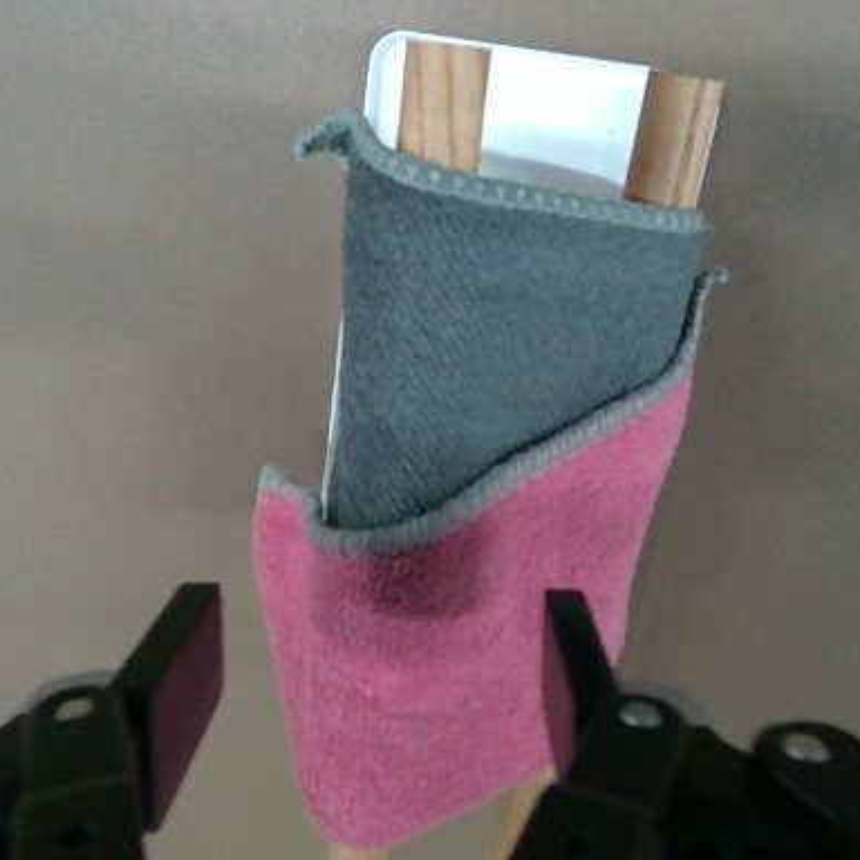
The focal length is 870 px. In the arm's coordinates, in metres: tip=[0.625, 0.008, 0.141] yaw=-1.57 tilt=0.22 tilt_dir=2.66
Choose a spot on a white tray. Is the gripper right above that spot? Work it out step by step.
White tray: at (552, 119)
Where the gripper would land: (387, 630)
Gap right in the picture ≈ 0.034 m
Gap up in the picture ≈ 0.094 m
Picture right, in the arm's axes = (cos(yaw), sin(yaw)) = (cos(-1.57), sin(-1.57)) = (0.001, -1.000)
Picture up, in the arm's axes = (-sin(yaw), cos(yaw)) = (1.000, 0.001)
Move = gap right × picture right + gap up × picture up = 0.034 × (0.001, -1.000) + 0.094 × (1.000, 0.001) = (0.094, -0.034) m
New position = tip + move = (0.625, 0.008) + (0.094, -0.034) = (0.719, -0.026) m
Length of the move = √(0.094² + (-0.034)²) = 0.100 m
Lined up (within 0.02 m)? 0.100 ≥ 0.02, so no
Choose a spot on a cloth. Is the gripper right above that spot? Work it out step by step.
Cloth: at (473, 527)
Where the gripper would land: (387, 630)
Gap right in the picture ≈ 0.017 m
Gap up in the picture ≈ 0.022 m
Picture right, in the arm's axes = (cos(yaw), sin(yaw)) = (cos(-1.57), sin(-1.57)) = (0.001, -1.000)
Picture up, in the arm's axes = (-sin(yaw), cos(yaw)) = (1.000, 0.001)
Move = gap right × picture right + gap up × picture up = 0.017 × (0.001, -1.000) + 0.022 × (1.000, 0.001) = (0.022, -0.017) m
New position = tip + move = (0.625, 0.008) + (0.022, -0.017) = (0.647, -0.009) m
Length of the move = √(0.022² + (-0.017)²) = 0.028 m
Lined up (within 0.02 m)? 0.028 ≥ 0.02, so no
